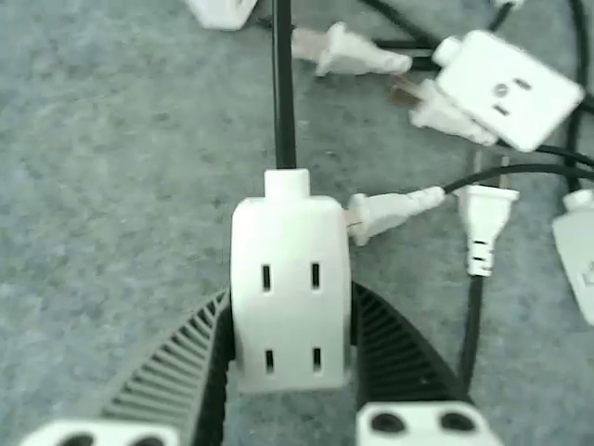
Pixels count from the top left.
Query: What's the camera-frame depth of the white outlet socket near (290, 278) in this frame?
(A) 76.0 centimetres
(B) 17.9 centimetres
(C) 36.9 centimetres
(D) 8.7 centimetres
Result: D
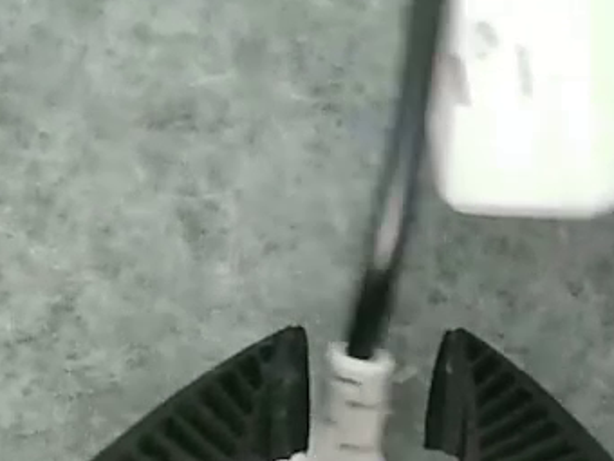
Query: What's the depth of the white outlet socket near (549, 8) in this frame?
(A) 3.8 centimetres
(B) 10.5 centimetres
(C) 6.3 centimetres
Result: B
